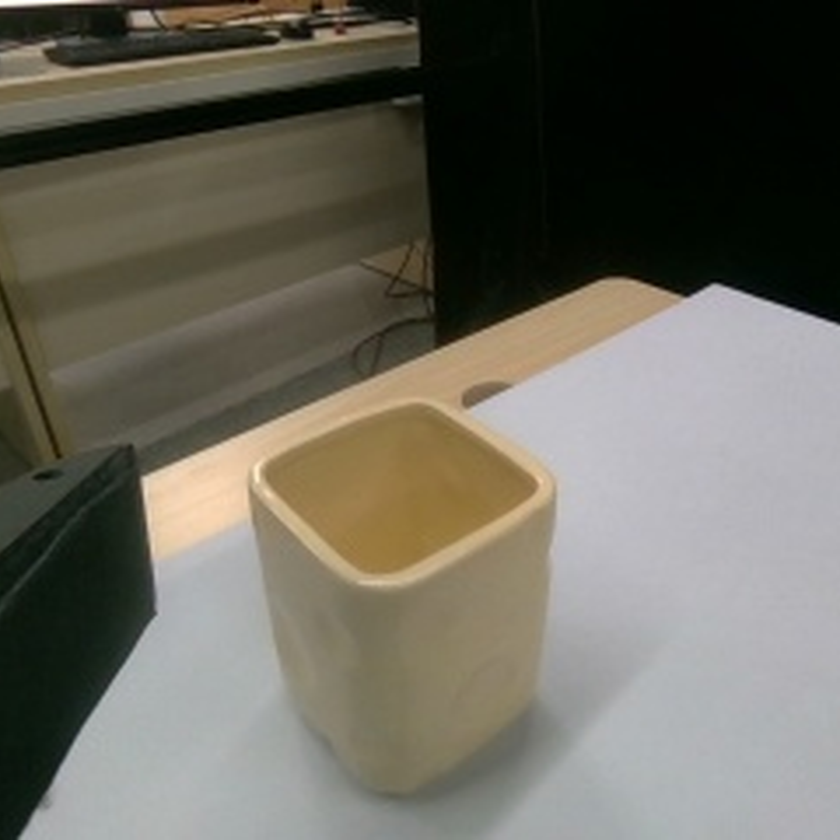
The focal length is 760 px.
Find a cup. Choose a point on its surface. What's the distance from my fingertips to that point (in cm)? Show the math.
Where the fingertips would meet: pixel (501, 463), depth ~ 11.2 cm
Cup: pixel (407, 586), depth ~ 20.6 cm
Ahead = object depth - fingertip depth = 20.6 - 11.2 = 9.4 cm
Right of the fingertips ~ -1.6 cm
Down from the fingertips ~ 3.9 cm
Straight-line distance = sqrt(ahead**2 + right**2 + down**2) = sqrt(9.4**2 + (-1.6)**2 + 3.9**2) = 10.3 cm
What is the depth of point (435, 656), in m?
0.222
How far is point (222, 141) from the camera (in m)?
1.442
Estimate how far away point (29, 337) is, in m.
1.329
